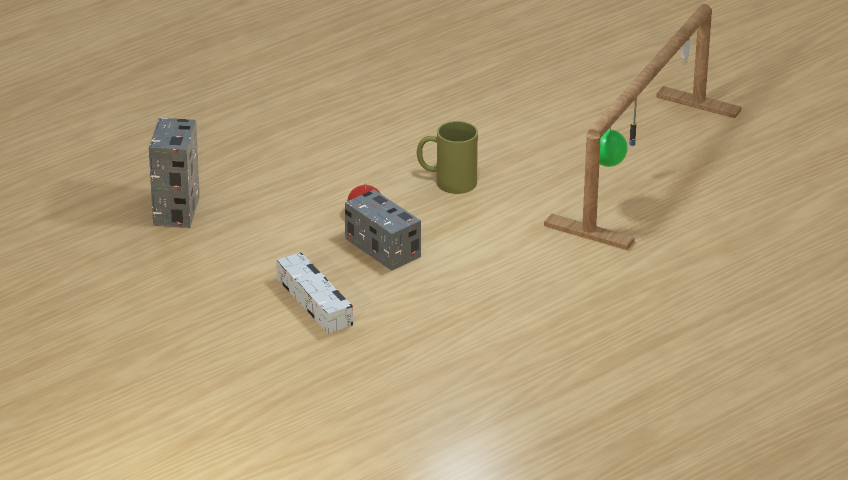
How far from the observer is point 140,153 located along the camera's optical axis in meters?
5.111

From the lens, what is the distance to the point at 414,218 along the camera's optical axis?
15.750ft

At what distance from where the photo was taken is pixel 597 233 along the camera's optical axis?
16.021 feet

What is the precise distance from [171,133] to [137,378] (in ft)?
1.695

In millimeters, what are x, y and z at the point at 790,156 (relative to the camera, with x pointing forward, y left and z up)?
(5117, -669, 152)

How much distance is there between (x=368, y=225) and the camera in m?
4.809

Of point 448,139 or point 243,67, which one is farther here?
point 243,67

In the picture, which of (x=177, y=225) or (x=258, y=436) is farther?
(x=177, y=225)

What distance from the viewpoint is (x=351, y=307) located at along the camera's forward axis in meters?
4.650

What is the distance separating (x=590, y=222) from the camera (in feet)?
15.990

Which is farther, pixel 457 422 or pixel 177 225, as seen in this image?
pixel 177 225

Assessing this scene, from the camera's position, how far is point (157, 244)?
486.7cm

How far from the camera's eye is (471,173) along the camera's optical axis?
4.995m

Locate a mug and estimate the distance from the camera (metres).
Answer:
(454, 156), 4.962 metres

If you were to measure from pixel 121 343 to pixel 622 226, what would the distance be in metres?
0.919

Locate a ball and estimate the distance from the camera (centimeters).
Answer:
(612, 148), 484.2 centimeters

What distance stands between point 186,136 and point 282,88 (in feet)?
1.590

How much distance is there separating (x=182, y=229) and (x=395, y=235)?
0.399 metres

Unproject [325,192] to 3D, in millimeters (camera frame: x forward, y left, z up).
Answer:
(5007, 176, 85)
